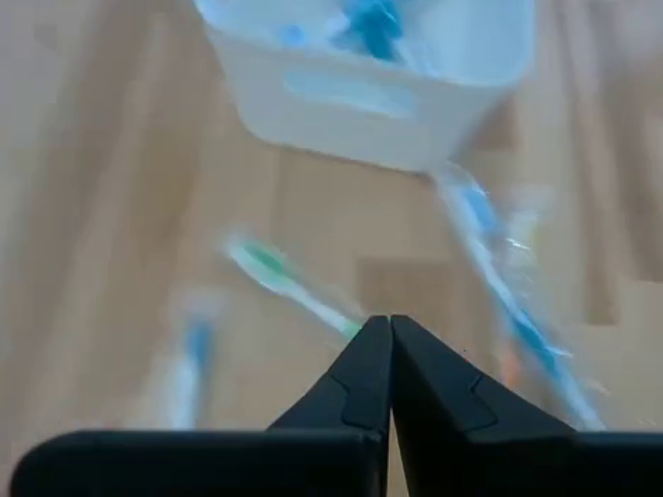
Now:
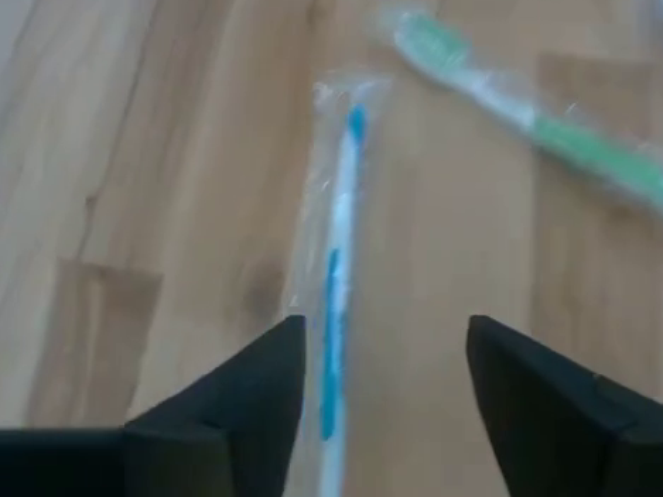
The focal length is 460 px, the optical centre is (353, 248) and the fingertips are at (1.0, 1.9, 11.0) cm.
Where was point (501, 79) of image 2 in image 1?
[320, 294]
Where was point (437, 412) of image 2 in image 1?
out of view
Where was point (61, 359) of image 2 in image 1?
out of view
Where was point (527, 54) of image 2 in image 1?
[349, 260]
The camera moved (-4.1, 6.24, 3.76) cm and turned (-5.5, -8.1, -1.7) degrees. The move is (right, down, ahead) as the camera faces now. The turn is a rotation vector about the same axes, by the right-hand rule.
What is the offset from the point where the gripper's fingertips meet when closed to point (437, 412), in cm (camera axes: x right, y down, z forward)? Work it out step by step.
Same point in image 1: out of view, so can't triangulate
Estimated depth ≈ 15.2 cm
Right of the camera = (x - centre x) × depth / focal length = (437 - 353) × 15.2 / 460 = 2.8 cm
Down from the camera = (y - centre y) × depth / focal length = (412 - 248) × 15.2 / 460 = 5.4 cm
Offset = (right, down, depth) - fingertips = (2.8, 5.4, 15.2) - (1.0, 1.9, 11.0) = (1.8, 3.5, 4.2) cm
Between the fingers? no
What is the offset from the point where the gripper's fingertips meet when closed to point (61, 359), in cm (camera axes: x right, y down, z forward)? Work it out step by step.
Same point in image 1: out of view, so can't triangulate
Estimated depth ≈ 15.7 cm
Right of the camera = (x - centre x) × depth / focal length = (61 - 353) × 15.7 / 460 = -10.0 cm
Down from the camera = (y - centre y) × depth / focal length = (359 - 248) × 15.7 / 460 = 3.8 cm
Offset = (right, down, depth) - fingertips = (-10.0, 3.8, 15.7) - (1.0, 1.9, 11.0) = (-11.0, 1.9, 4.7) cm
Between the fingers? no
